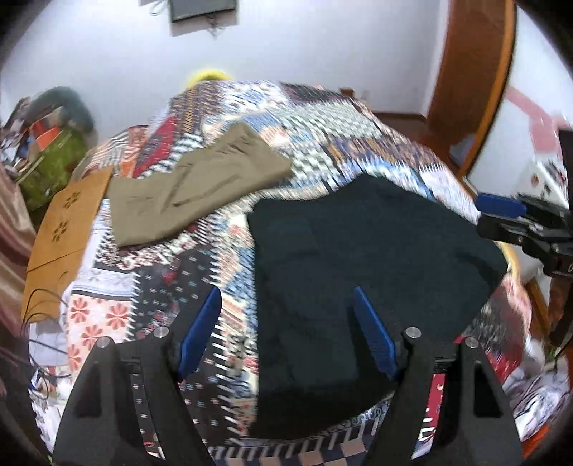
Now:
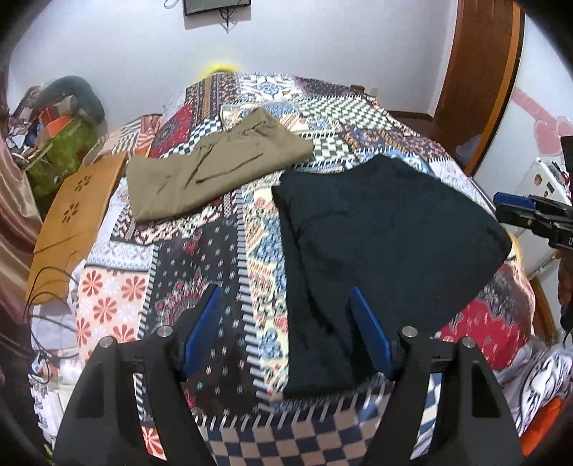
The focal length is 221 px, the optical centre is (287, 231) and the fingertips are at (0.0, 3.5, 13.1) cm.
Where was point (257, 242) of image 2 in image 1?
[230, 276]
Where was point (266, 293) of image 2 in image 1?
[237, 333]
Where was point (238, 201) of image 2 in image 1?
[214, 227]
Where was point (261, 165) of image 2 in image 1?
[238, 187]
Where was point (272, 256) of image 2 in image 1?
[244, 293]
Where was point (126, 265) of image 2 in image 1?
[110, 292]
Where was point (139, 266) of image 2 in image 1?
[122, 293]
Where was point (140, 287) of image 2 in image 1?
[123, 315]
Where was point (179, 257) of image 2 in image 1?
[158, 286]
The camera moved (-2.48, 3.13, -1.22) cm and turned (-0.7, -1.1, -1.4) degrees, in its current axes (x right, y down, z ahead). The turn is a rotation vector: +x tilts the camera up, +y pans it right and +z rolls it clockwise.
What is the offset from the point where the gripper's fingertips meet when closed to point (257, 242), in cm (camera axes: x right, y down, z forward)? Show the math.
Match in image 1: (230, 276)
Lens distortion: small
Corrected for the turn = (230, 276) rotated by (0.7, 1.1, 1.4) degrees = (234, 272)
Parallax in y = 272 - 242 = 30 px
Pixels from centre = 272 - 231 = 41 px
Depth = (focal length × move down - pixels from centre × move ahead) / parallax = (221 × 3.13 - 41 × (-1.22)) / 30 = (691.73 - (-50.02)) / 30 = 741.75 / 30 = 24.7 cm
Right of the camera = (x - centre x) × depth / focal length = (257 - 287) × 24.7 / 221 = -3.4 cm
Down from the camera = (y - centre y) × depth / focal length = (242 - 231) × 24.7 / 221 = 1.2 cm
Offset = (right, down, depth) - fingertips = (-3.4, 1.2, 24.7) - (0.0, 3.5, 13.1) = (-3.4, -2.3, 11.6) cm
Between the fingers? no
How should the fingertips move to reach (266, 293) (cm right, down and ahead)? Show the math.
Match in image 1: (237, 333)
Lens distortion: too large to triangulate
Estimated depth ≈ 19.7 cm
Right of the camera ≈ -2.0 cm
Down from the camera ≈ 5.7 cm
Offset = (right, down, depth) - fingertips = (-2.0, 5.7, 19.7) - (0.0, 3.5, 13.1) = (-2.0, 2.2, 6.6) cm
Between the fingers? no
